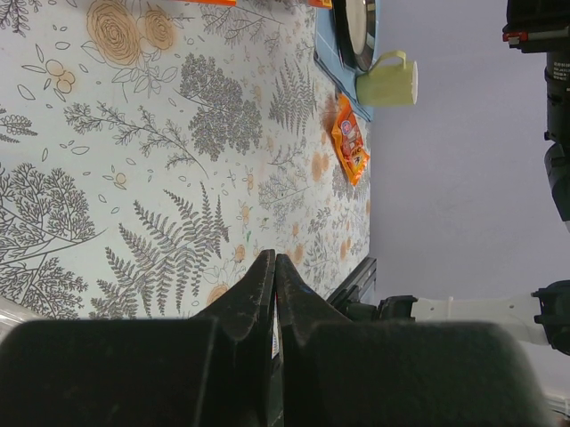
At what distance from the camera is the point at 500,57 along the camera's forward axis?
2.458ft

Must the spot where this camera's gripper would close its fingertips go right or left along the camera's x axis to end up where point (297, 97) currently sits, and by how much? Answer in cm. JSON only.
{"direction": "right", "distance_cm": 2.7}

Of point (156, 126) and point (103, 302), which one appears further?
point (156, 126)

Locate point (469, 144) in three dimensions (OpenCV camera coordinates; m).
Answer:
(0.443, -0.167, 0.801)

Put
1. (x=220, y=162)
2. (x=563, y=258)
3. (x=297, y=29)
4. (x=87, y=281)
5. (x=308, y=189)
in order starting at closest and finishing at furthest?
(x=87, y=281) < (x=220, y=162) < (x=297, y=29) < (x=308, y=189) < (x=563, y=258)

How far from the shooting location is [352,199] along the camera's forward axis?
0.739 m

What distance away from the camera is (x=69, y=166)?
0.654 ft

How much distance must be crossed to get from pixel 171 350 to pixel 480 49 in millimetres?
944

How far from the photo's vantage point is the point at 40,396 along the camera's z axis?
0.029 meters

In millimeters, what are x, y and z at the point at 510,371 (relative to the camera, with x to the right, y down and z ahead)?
(21, 14, 31)

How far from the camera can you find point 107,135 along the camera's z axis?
0.220m

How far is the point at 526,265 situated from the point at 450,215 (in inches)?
7.70

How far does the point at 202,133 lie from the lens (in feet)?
0.990

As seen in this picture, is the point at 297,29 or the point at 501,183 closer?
the point at 297,29

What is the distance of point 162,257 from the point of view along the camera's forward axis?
26.8 cm

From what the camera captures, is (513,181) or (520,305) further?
(513,181)

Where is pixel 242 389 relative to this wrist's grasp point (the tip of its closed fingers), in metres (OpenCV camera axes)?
(-0.004, 0.010, -0.093)

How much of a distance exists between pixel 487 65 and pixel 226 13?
27.11 inches

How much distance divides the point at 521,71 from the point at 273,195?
0.673 metres

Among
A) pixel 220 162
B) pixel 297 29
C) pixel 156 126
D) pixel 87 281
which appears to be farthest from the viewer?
pixel 297 29

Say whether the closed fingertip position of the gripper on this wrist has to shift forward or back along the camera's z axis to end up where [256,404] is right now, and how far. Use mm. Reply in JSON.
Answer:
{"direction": "back", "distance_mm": 83}

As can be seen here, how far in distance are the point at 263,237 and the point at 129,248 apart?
7.32 inches

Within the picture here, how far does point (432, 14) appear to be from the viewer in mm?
793

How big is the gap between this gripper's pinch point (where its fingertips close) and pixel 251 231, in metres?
0.236

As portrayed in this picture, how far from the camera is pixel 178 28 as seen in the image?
0.269 meters

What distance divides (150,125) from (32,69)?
0.263 ft

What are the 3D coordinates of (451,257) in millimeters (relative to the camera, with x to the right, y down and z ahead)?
(430, 101, 863)
